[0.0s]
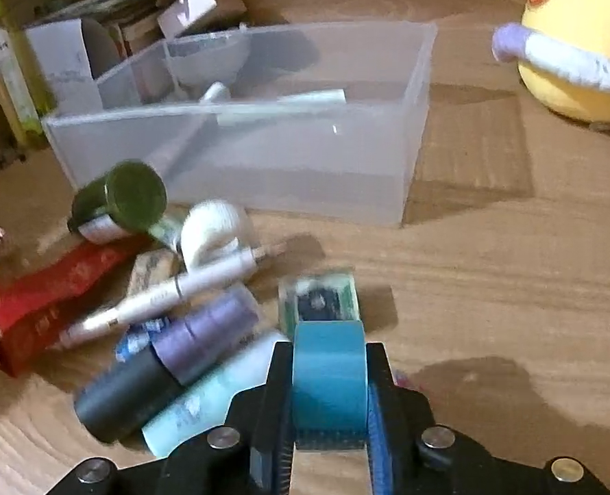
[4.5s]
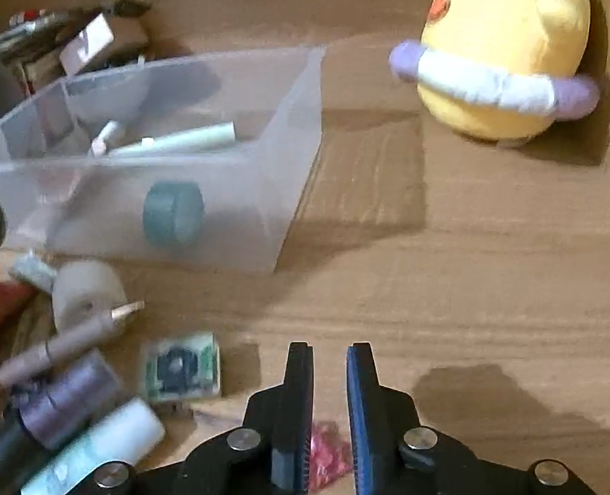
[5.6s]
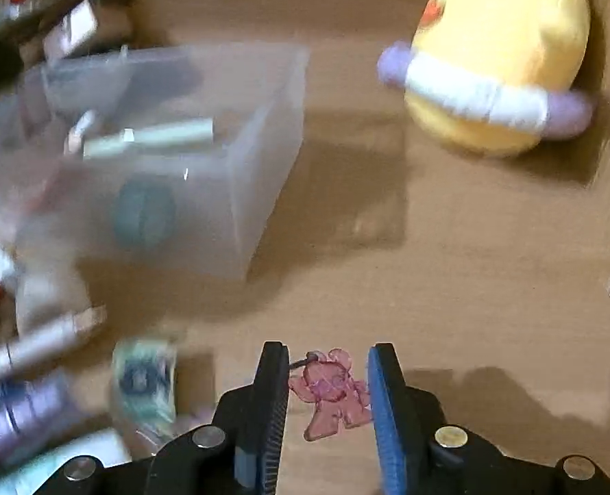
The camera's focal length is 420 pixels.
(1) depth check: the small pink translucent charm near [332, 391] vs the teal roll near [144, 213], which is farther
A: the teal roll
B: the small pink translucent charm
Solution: A
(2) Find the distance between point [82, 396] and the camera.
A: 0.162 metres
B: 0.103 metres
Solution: A
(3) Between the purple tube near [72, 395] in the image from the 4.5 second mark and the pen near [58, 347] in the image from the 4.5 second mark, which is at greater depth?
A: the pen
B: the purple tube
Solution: A
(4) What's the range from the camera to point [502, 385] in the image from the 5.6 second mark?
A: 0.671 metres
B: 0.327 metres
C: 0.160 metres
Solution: C
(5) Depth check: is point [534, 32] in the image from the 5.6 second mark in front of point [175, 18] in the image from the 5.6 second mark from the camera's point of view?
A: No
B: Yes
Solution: B
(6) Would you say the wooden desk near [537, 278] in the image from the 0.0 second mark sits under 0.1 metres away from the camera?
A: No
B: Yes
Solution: A
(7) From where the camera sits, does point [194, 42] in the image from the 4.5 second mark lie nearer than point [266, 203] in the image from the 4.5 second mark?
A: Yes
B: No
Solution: B
